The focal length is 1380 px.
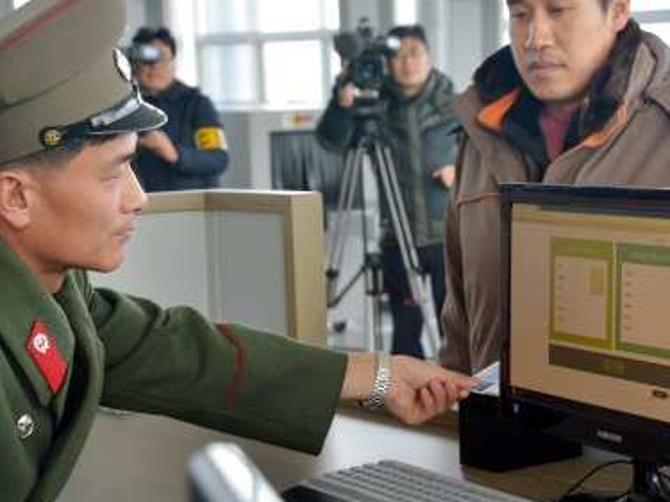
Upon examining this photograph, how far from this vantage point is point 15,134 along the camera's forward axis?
1257 mm

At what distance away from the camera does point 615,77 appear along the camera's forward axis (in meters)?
1.84

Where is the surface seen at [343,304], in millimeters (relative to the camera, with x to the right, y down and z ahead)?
(41, 245, 6310)

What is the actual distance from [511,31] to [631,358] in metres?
0.70

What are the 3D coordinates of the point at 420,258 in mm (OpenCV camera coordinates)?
(284, 24, 4562)

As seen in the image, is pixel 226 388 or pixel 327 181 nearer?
pixel 226 388

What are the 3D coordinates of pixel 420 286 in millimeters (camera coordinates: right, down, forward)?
(287, 120, 4610)

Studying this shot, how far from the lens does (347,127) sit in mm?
4949

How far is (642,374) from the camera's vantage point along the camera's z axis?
1365mm

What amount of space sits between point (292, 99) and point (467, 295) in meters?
10.0

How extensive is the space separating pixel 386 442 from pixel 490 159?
0.42 metres

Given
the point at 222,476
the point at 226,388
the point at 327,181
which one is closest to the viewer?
the point at 222,476

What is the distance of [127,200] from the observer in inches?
52.3

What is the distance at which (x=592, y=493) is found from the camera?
58.6 inches

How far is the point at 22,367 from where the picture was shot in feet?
4.17

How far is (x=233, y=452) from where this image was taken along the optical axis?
19.4 inches

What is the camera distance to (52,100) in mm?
1270

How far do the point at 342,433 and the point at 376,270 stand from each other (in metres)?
3.19

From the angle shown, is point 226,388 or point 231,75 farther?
point 231,75

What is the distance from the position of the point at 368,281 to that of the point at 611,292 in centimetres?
376

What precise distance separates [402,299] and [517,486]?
3.14 meters

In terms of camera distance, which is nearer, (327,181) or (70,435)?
(70,435)

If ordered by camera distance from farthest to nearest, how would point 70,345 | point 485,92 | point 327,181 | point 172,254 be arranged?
point 327,181, point 172,254, point 485,92, point 70,345
